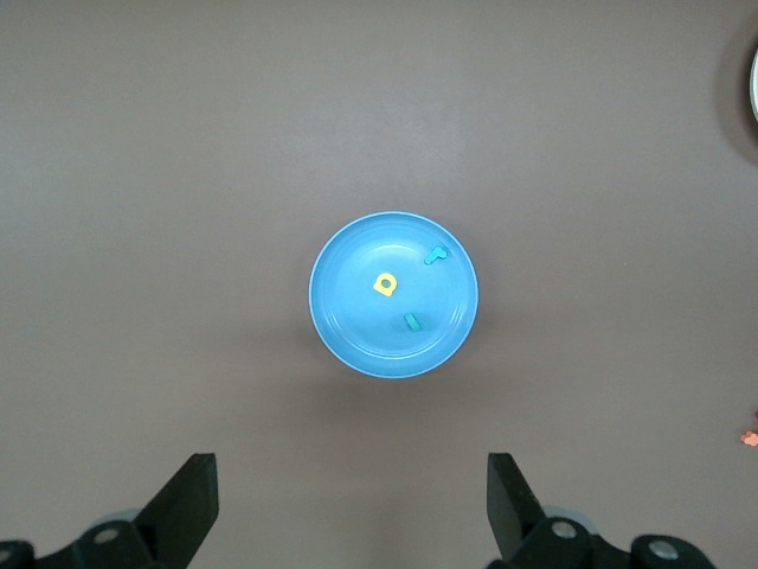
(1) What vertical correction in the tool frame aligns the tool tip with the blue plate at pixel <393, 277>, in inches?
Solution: It's 1.7 in up.
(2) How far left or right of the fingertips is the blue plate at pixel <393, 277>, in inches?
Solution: It comes to 0.9 in right.
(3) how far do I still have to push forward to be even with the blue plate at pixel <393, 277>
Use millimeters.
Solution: Roughly 391 mm.
